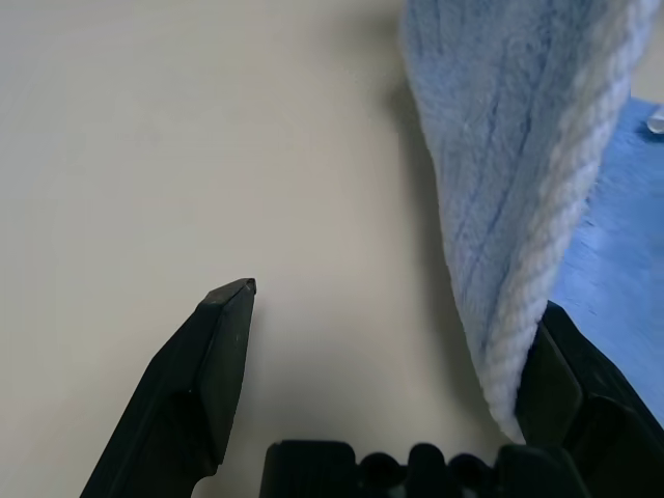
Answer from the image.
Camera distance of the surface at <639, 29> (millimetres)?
71 mm.

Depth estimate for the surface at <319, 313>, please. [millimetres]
153 mm.

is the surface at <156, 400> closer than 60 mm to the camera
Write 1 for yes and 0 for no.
0

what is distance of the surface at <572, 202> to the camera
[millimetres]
80 mm.

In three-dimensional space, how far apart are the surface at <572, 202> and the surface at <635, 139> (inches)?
5.6 in.

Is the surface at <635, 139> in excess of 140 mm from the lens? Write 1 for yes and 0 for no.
1

